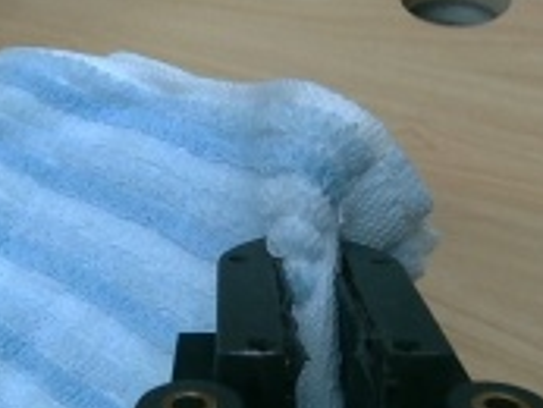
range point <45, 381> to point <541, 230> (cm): 17.2
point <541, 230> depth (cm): 22.9
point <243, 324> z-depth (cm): 8.1
